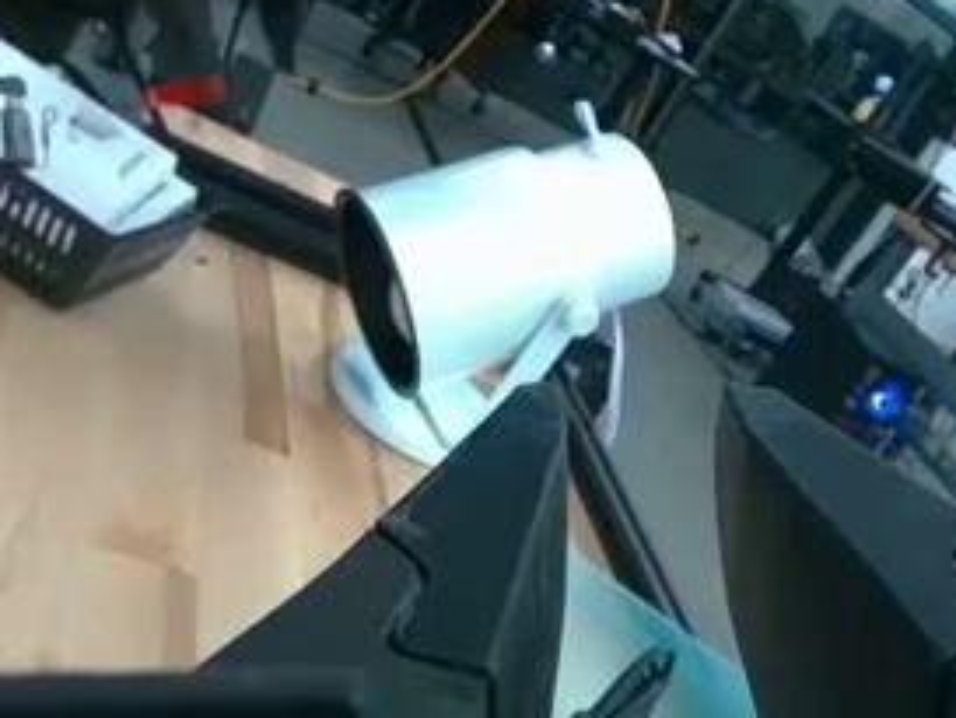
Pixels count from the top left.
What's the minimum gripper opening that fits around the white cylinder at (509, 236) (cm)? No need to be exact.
Approximately 9 cm.
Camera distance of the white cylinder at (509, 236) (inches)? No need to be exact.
Depth: 22 in.
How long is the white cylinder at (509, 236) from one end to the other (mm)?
I'd put the white cylinder at (509, 236) at 172 mm.
